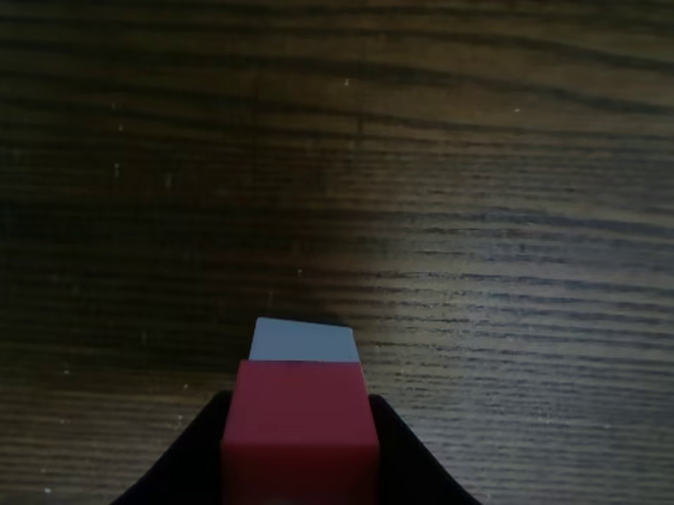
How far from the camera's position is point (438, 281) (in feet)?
0.405

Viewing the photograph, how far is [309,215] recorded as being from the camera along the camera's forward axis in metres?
0.116

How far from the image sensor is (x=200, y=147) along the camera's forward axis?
109mm

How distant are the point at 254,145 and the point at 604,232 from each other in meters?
0.092

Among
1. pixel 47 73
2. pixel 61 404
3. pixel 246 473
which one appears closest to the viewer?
pixel 246 473

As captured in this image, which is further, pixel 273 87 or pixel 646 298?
pixel 646 298

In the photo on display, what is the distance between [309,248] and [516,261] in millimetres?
54

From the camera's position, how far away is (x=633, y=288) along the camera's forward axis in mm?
129

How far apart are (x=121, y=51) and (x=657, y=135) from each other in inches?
5.17

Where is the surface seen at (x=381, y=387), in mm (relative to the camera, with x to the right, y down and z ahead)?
(12, 38, 130)

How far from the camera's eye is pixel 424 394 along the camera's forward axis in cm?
13.1

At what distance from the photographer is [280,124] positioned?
11.0 cm

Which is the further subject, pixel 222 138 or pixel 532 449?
pixel 532 449

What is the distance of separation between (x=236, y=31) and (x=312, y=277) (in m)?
0.062

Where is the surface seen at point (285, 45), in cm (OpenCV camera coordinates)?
(-1.2, -4.8, 10.5)

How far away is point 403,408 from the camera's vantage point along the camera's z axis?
13.2 centimetres

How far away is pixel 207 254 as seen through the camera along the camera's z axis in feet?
0.379

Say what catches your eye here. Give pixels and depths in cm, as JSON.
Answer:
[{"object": "red cube", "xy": [301, 415], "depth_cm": 7.8}, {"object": "grey cube", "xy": [304, 341], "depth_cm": 11.3}]
